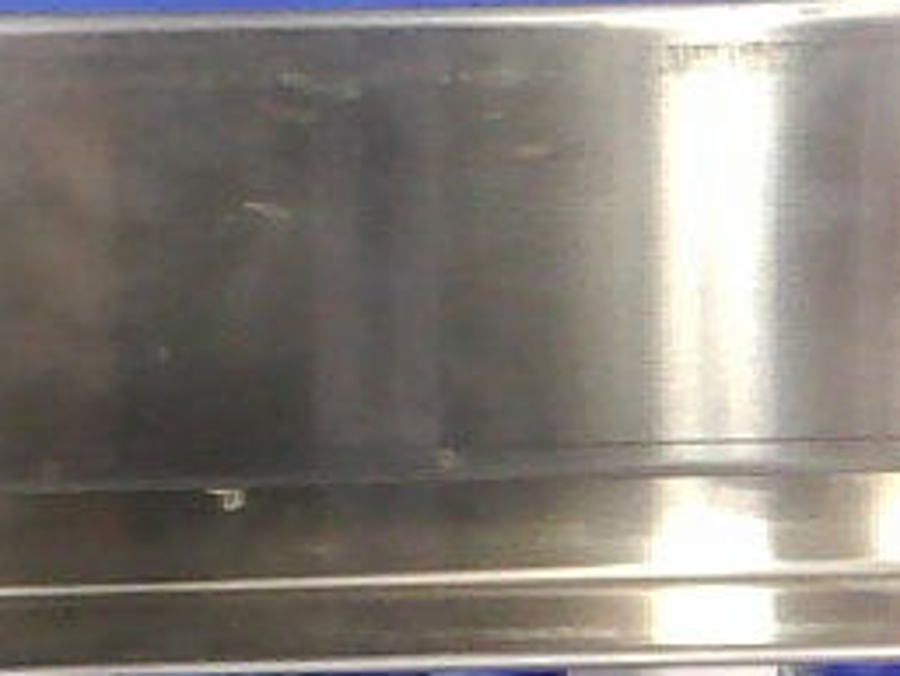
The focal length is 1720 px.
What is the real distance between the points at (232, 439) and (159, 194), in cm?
3.7
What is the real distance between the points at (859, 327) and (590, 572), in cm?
6.8
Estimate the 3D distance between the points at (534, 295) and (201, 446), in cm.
5.3
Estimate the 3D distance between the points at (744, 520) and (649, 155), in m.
0.075
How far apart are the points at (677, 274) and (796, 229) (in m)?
0.018
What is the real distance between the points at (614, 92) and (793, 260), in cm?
3.5
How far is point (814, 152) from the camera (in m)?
0.242
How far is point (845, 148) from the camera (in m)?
0.241
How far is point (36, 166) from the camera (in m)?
0.241
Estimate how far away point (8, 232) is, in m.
0.243
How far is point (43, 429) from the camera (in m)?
0.250
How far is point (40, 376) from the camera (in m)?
0.249
